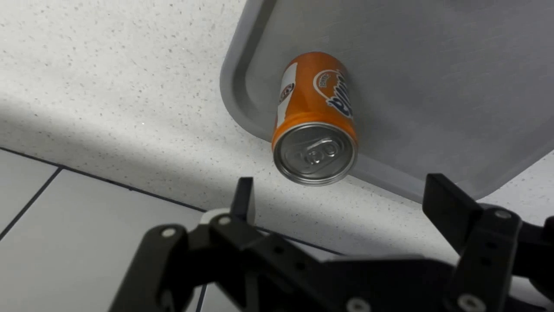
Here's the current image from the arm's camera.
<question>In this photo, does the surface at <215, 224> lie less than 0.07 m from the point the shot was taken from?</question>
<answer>No</answer>
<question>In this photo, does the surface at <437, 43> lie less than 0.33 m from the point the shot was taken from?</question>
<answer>Yes</answer>
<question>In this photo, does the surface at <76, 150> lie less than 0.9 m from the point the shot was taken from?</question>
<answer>Yes</answer>
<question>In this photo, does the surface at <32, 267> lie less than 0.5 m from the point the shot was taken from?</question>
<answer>Yes</answer>
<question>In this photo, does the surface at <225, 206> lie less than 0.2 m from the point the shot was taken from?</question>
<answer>No</answer>
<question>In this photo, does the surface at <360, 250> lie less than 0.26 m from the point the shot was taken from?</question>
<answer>No</answer>
